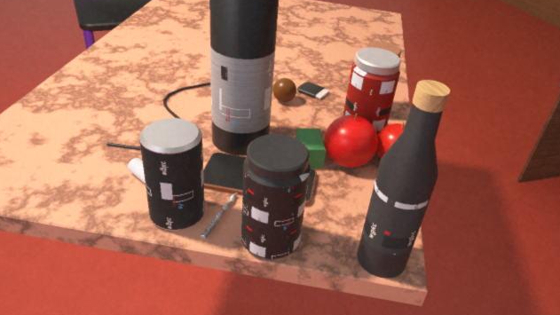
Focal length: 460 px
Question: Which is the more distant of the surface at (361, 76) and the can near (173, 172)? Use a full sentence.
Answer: Measured from the camera, the farther of the surface at (361, 76) and the can near (173, 172) is the surface at (361, 76).

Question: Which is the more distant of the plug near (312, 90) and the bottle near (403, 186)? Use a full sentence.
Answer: Measured from the camera, the farther of the plug near (312, 90) and the bottle near (403, 186) is the plug.

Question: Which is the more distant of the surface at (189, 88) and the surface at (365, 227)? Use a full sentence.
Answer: Measured from the camera, the farther of the surface at (189, 88) and the surface at (365, 227) is the surface at (189, 88).

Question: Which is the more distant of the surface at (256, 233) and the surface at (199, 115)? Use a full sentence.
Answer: Measured from the camera, the farther of the surface at (256, 233) and the surface at (199, 115) is the surface at (199, 115).

